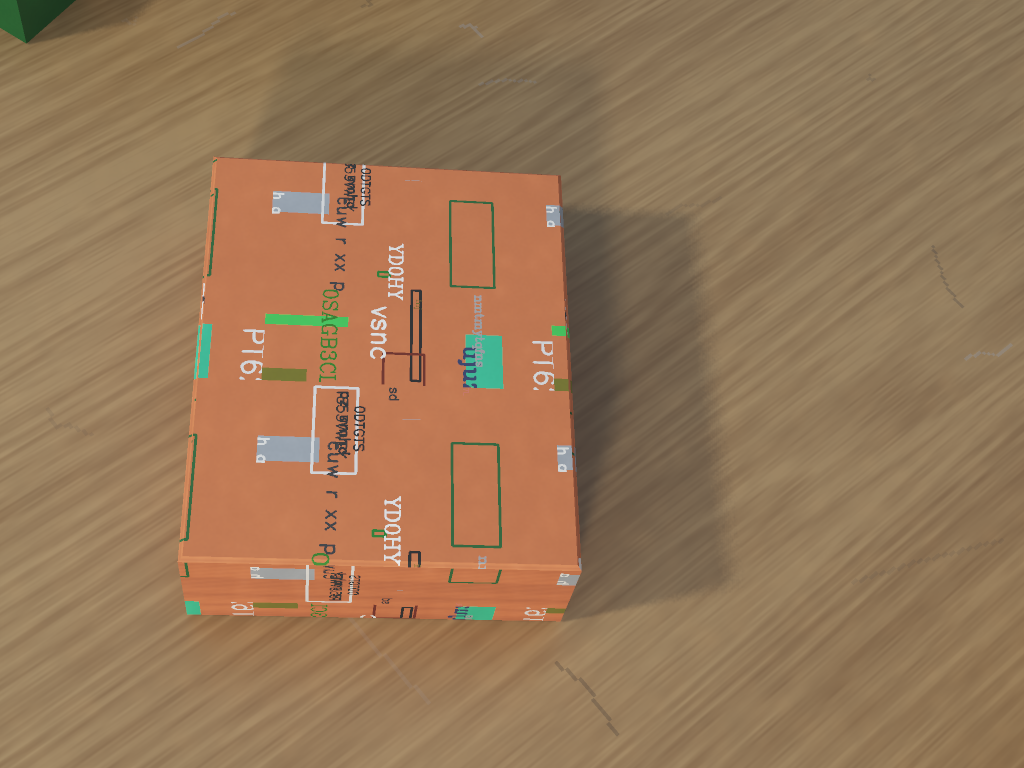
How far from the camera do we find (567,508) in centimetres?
27.2

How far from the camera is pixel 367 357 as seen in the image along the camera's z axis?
0.925 feet

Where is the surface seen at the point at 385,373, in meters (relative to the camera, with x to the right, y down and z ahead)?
(-0.023, -0.002, 0.281)

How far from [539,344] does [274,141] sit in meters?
0.089

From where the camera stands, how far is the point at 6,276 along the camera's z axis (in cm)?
31.2

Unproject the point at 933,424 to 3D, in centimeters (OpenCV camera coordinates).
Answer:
(9.0, 0.9, 32.1)

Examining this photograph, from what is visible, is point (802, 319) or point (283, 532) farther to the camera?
point (802, 319)

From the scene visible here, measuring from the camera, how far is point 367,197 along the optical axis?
0.300 meters

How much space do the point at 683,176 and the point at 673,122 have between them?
16 mm

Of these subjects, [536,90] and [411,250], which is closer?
[411,250]

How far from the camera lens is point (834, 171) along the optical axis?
1.156ft

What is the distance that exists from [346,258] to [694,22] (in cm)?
12.7

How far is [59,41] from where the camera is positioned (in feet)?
1.126

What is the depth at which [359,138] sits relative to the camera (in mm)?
340

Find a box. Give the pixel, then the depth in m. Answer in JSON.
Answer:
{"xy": [381, 397], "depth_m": 0.278}

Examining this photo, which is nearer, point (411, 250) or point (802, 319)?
point (411, 250)

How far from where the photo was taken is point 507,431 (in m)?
0.278

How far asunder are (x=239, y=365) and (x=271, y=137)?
0.259 ft
